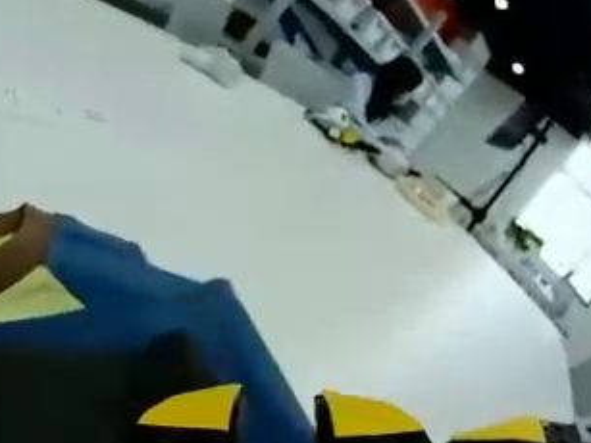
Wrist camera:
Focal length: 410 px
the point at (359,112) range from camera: 191.7 centimeters
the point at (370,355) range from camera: 31.6 centimeters
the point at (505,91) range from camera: 501.4 centimeters
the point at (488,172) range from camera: 490.1 centimeters
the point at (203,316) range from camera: 21.4 centimeters
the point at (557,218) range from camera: 484.4 centimeters
